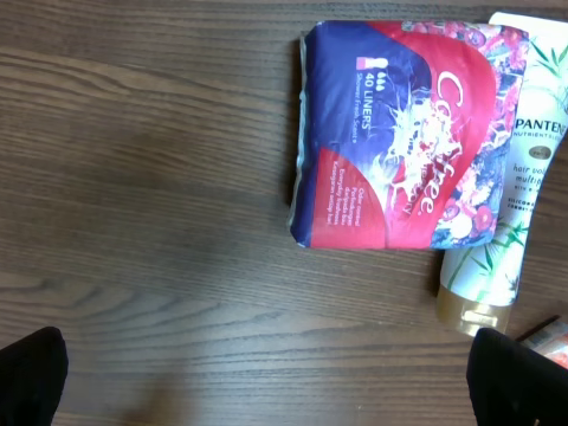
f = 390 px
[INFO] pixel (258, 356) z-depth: 31.6 centimetres.
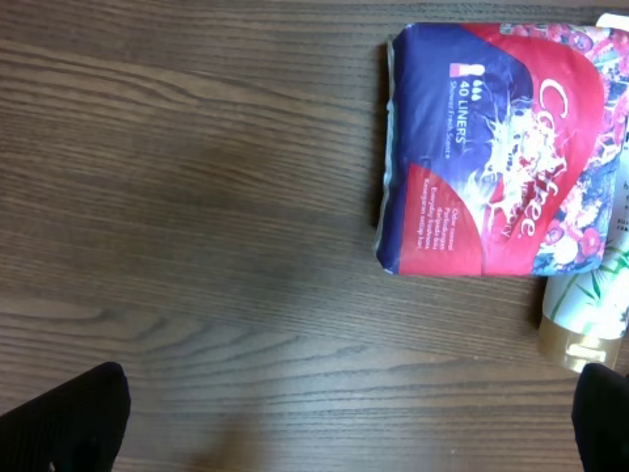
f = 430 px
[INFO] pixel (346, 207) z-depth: 28.0 centimetres.
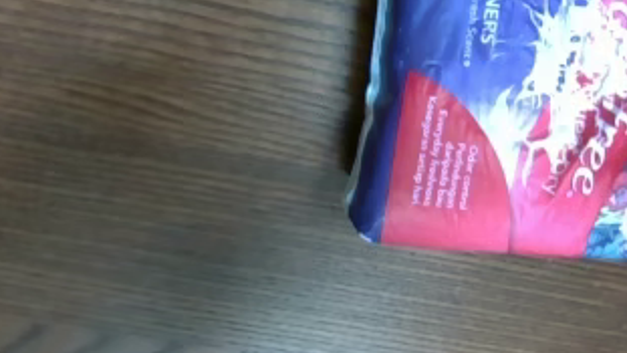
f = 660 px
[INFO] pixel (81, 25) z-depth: 26.6 centimetres.
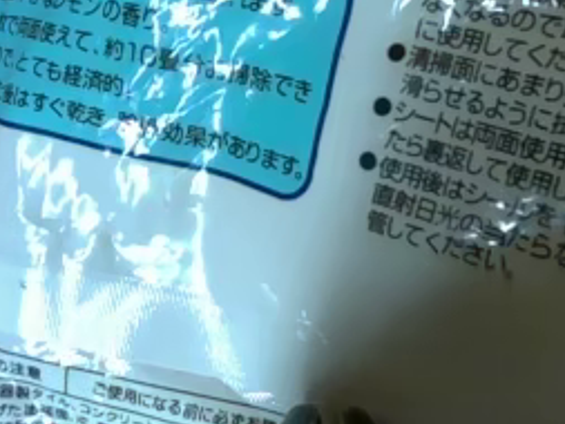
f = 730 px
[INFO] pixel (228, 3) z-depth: 9.6 centimetres.
